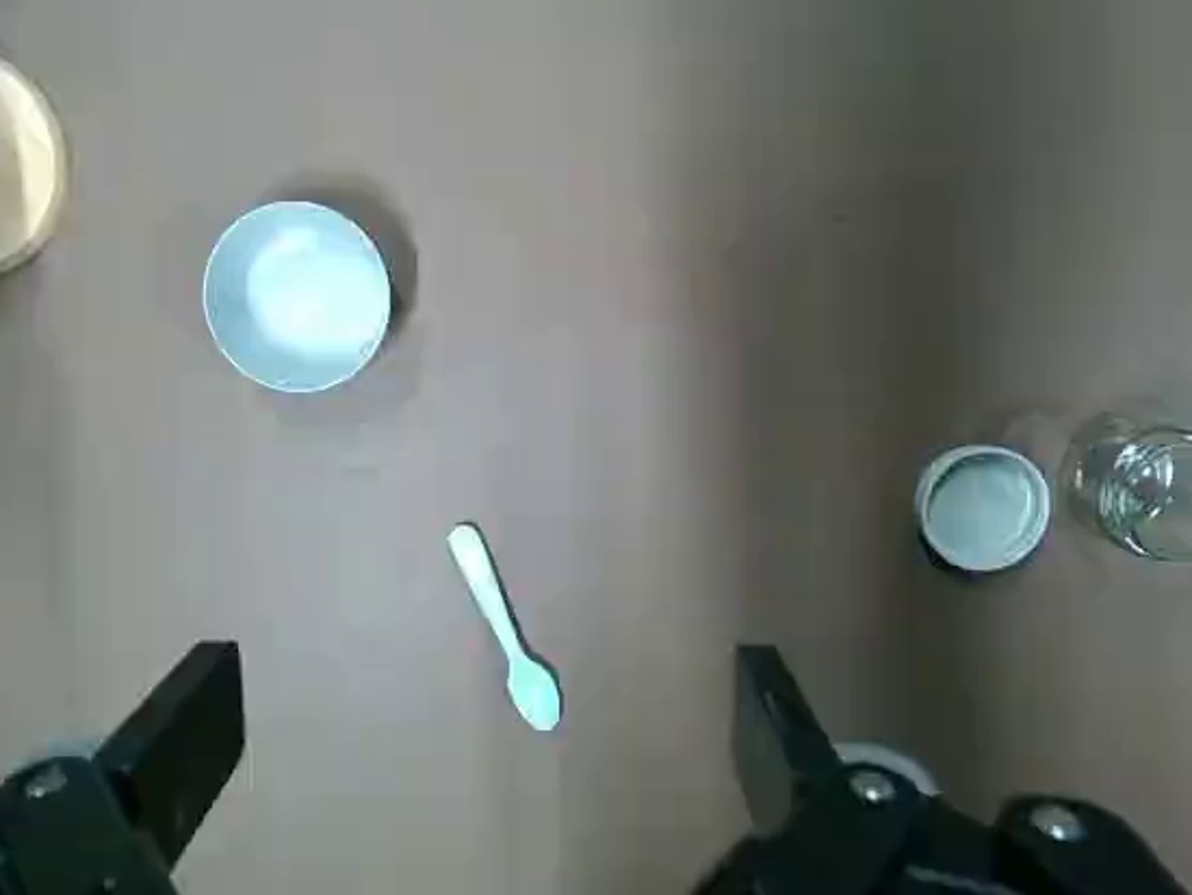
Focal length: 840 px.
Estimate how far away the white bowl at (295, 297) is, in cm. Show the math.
True span ≈ 12.1 cm
Opposite edges: (298, 202), (298, 391)
Span in the image = 391 − 202 = 189 px
Distance = focal length × true span / span in the image = 840 × 12.1 / 189 = 53.8 cm
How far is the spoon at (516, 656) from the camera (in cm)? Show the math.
True span ≈ 16.0 cm
Opposite edges: (453, 530), (552, 727)
Span in the image = √((552 − 453)² + (727 − 530)²) = 220 px
Distance = focal length × true span / span in the image = 840 × 16.0 / 220 = 61.1 cm
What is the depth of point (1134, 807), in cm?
59.4
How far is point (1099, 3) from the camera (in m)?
0.526
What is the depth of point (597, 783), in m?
0.607
